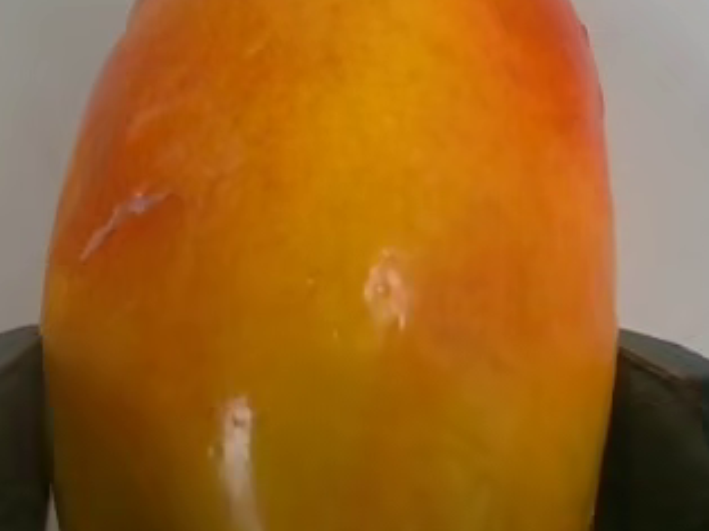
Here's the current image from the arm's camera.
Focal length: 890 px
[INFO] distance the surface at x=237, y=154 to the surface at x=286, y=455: 1.0 inches
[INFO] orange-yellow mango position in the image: x=327, y=325
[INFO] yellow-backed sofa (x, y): No yellow-backed sofa visible
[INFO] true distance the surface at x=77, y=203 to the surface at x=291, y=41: 0.9 inches
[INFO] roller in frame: False
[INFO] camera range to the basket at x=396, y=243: Basket not found
